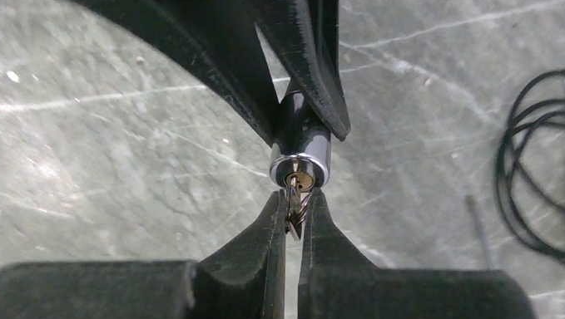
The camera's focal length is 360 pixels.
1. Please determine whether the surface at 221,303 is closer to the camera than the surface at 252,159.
yes
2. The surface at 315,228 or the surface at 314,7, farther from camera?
the surface at 314,7
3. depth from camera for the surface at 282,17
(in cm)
approx. 10.7 centimetres
